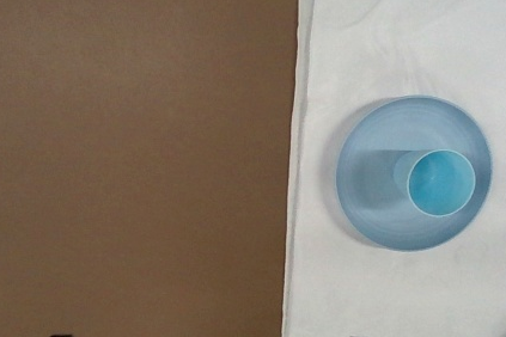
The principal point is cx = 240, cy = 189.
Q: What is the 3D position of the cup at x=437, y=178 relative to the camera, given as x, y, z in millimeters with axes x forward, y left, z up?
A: (568, -241, 13)
